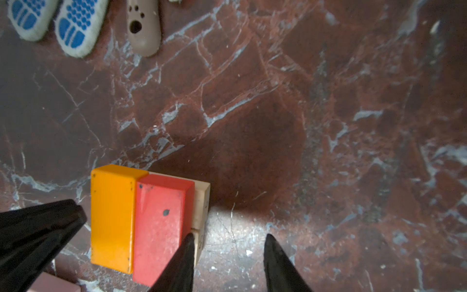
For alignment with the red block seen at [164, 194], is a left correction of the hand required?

Yep.

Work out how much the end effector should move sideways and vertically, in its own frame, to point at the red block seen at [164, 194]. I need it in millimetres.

Left by 33 mm; up by 27 mm.

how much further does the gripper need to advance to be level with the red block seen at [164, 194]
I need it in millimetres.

7 mm.

